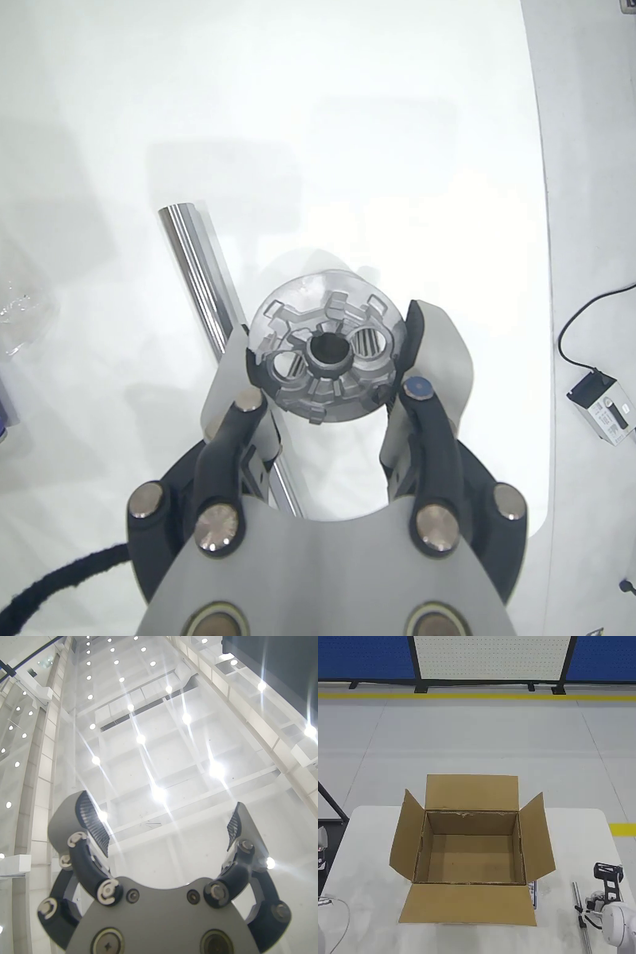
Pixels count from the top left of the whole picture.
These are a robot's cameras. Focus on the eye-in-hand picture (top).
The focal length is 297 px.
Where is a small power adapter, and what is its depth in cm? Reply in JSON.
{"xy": [603, 410], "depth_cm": 83.0}
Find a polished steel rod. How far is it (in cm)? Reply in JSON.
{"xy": [198, 264], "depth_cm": 14.0}
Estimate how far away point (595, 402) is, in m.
0.817
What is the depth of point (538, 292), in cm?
17.0
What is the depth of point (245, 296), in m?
0.155
